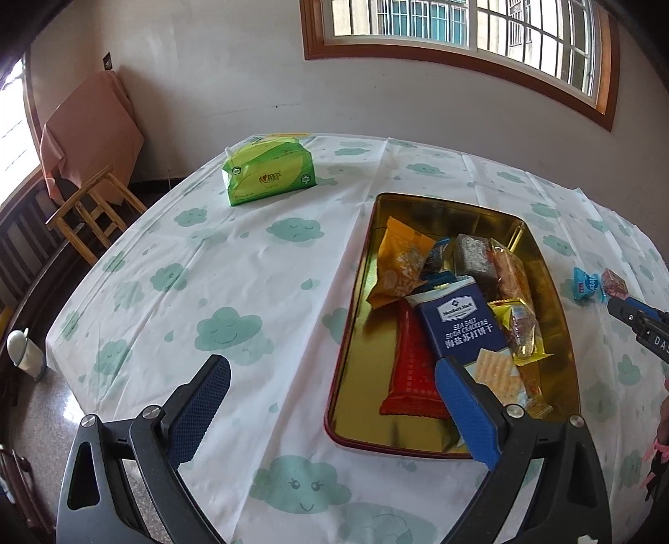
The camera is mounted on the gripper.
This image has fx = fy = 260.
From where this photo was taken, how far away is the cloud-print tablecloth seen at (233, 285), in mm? 253 millimetres
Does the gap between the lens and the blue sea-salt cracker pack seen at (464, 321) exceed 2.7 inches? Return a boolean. true
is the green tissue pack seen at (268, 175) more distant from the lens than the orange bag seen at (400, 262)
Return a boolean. true
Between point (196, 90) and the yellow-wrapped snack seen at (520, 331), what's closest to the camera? the yellow-wrapped snack seen at (520, 331)
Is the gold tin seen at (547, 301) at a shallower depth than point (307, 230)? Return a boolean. true
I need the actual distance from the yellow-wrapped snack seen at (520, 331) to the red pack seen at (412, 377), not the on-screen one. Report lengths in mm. 85 millimetres
